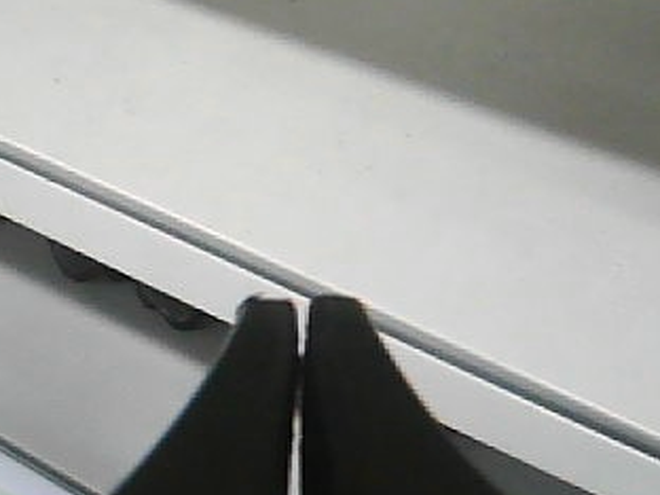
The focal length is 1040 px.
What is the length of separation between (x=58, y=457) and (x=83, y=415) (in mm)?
33

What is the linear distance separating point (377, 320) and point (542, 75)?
0.607 feet

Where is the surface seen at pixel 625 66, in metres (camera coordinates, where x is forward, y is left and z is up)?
(0.552, -0.157, 0.096)

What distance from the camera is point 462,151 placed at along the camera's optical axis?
500 millimetres

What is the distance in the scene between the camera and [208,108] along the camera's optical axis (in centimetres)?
51.3

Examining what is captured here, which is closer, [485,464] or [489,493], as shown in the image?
[489,493]

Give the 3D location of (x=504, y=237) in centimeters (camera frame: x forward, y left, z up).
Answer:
(46.4, -7.7, 0.4)

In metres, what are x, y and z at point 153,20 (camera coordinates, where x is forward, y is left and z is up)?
(0.561, 0.097, 0.124)

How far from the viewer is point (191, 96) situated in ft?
1.703

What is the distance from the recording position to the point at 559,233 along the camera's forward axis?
46.7 centimetres

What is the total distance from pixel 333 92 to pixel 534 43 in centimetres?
11.9

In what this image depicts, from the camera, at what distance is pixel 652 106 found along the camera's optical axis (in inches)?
20.87

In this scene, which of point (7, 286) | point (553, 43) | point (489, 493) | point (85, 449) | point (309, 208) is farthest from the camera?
point (7, 286)

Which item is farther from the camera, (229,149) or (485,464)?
(485,464)

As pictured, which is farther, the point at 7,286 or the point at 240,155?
the point at 7,286

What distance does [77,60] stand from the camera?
0.534m

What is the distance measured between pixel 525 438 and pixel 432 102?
7.19 inches

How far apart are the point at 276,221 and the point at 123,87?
4.75 inches

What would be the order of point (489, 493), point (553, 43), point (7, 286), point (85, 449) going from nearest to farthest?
point (489, 493)
point (553, 43)
point (85, 449)
point (7, 286)

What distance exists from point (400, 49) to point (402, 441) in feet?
1.581

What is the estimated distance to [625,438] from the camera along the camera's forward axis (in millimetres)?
405

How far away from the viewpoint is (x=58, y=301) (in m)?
0.804

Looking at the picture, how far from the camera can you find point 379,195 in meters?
0.478
